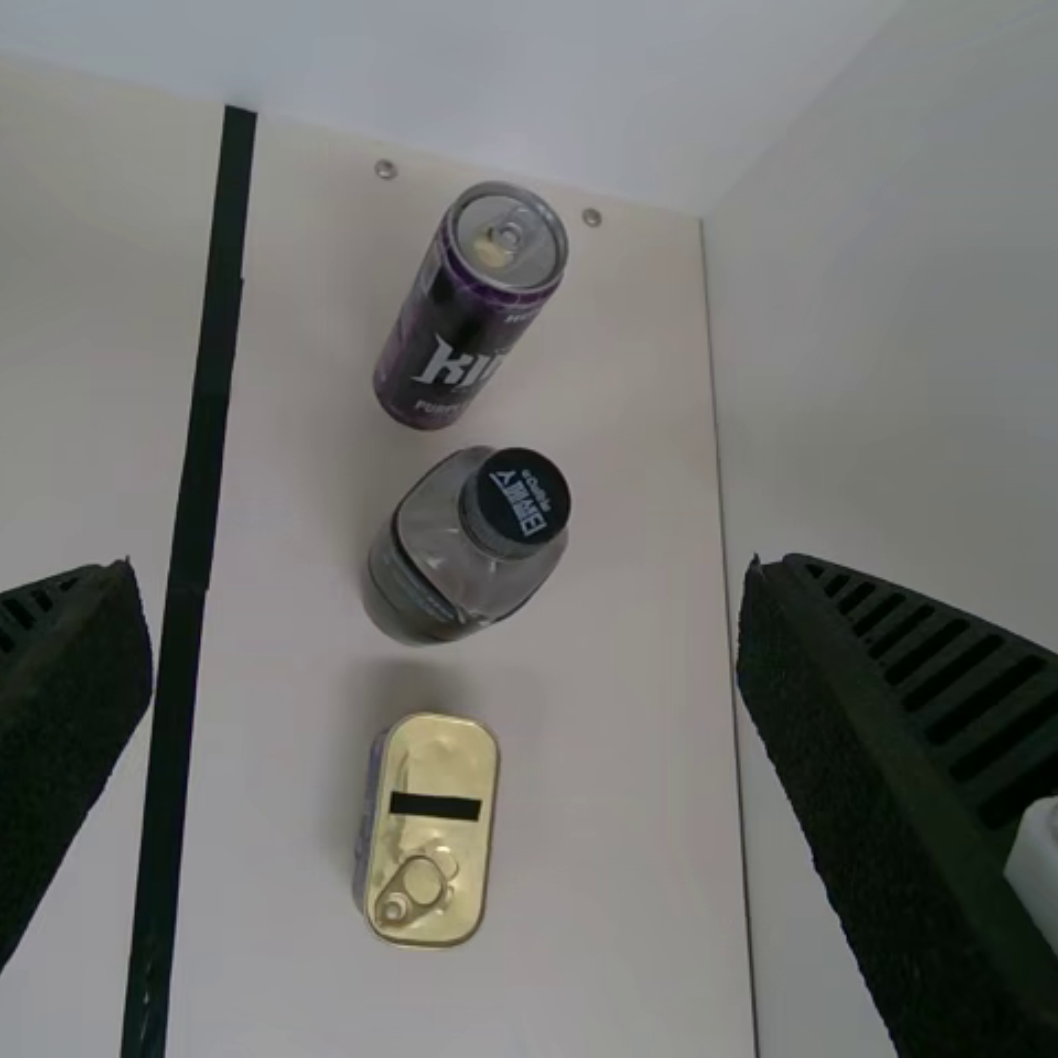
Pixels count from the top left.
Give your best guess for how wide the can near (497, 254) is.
~52 mm
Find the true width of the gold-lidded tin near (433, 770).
~59 mm
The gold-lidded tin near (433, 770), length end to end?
~100 mm
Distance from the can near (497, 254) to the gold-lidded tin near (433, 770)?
~232 mm
